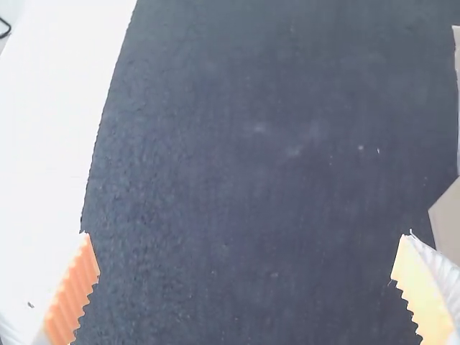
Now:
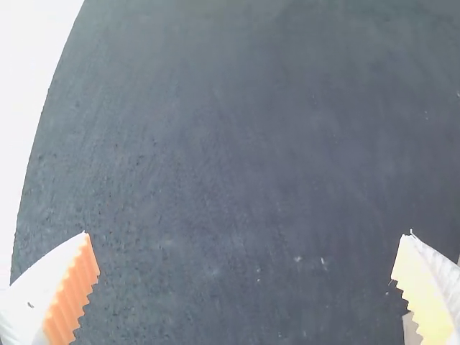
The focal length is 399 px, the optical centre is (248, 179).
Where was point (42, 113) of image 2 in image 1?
[128, 30]
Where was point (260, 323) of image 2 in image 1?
[333, 194]
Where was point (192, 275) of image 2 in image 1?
[278, 154]
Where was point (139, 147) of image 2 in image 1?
[228, 59]
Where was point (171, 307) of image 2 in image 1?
[260, 179]
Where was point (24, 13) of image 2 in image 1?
out of view
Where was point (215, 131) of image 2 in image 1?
[293, 53]
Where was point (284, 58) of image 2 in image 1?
[343, 10]
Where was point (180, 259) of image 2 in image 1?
[268, 142]
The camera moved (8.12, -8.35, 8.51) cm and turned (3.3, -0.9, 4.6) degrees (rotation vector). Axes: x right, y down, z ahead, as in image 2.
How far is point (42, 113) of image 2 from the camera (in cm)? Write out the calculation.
Same point in image 1: (128, 30)
Lens distortion: too large to triangulate
Depth ≈ 42.2 cm
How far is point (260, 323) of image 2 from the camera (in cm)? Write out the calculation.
Same point in image 1: (333, 194)
Lens distortion: too large to triangulate
Depth ≈ 29.2 cm
